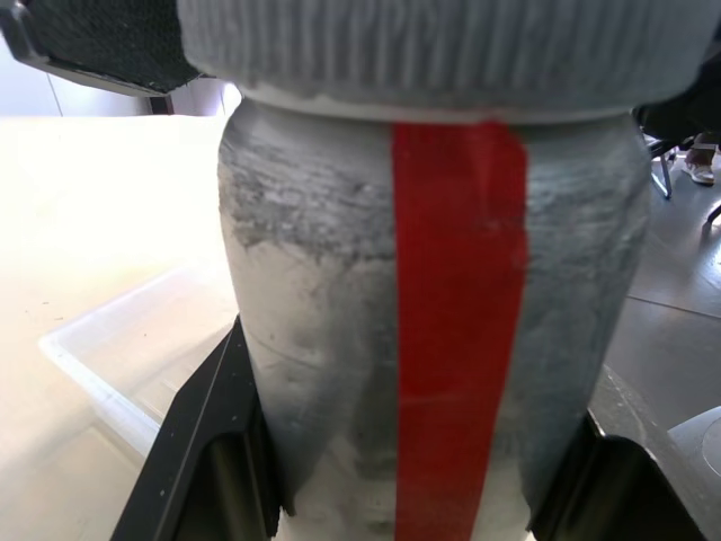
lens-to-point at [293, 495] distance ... 6.6 centimeters
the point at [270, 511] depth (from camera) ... 6.7 centimeters
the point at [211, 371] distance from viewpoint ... 6.7 centimeters
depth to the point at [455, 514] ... 6.1 centimeters
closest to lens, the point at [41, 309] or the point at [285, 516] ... the point at [285, 516]
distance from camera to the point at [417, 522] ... 6.2 centimeters
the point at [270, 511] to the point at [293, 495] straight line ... 0.5 centimeters
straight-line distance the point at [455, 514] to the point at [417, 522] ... 0.5 centimeters
